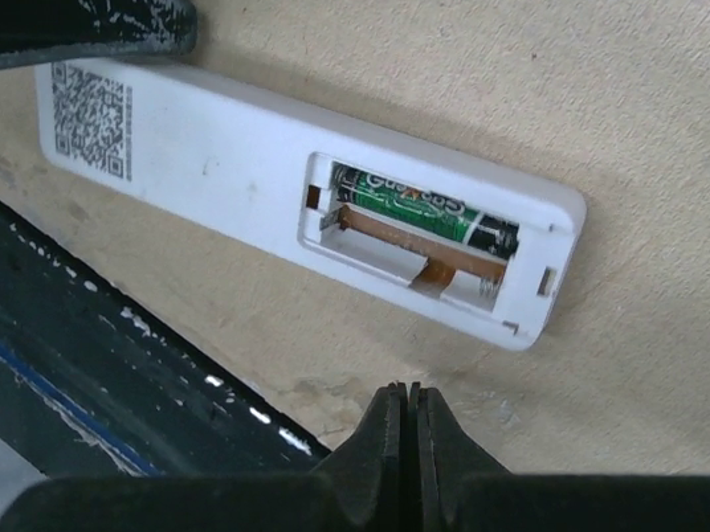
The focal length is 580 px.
**Question:** checking depth order, the dark greenish-black battery at pixel (423, 209) or the QR label at pixel (93, 101) nearer the camera?
**Answer:** dark greenish-black battery

**Question:** what is distance of the point at (453, 482) to the camera
Answer in millimeters. A rough figure will do.
**Answer:** 77

**Question:** Guess how far the point at (545, 8) is from the lens. Answer in millimeters. A rough figure will do.
**Answer:** 119

**Question:** Let me know the depth of the point at (708, 405). Answer in millimeters. A rough figure will do.
**Answer:** 127

**Question:** Find the difference in distance from the camera, the point at (366, 305) versus the point at (587, 192). Answer in millimeters. A rough figure will do.
**Answer:** 39

**Question:** what depth is the point at (574, 187) at
Answer in millimeters. A rough figure will do.
**Answer:** 127

**Question:** I want to know how far the point at (547, 69) is from the camera. Answer in millimeters. A rough figure will do.
**Answer:** 122

**Question:** Say how far the point at (587, 192) is from the dark greenish-black battery at pixel (423, 209). Answer in millimeters. A rough figure will do.
**Answer:** 38

